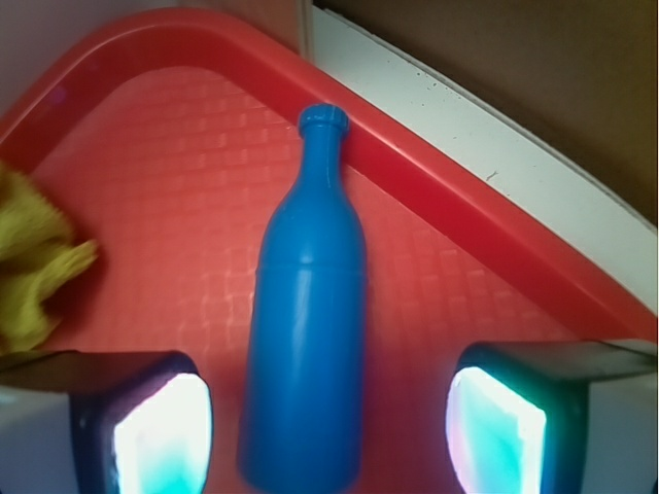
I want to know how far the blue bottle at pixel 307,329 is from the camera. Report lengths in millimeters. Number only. 88
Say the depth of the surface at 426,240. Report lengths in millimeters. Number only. 124
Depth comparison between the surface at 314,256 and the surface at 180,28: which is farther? surface at 180,28
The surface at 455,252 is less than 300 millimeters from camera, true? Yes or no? Yes.
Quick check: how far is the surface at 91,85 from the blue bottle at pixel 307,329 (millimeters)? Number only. 139
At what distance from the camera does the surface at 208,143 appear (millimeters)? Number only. 134
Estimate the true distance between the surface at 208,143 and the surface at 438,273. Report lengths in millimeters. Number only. 101
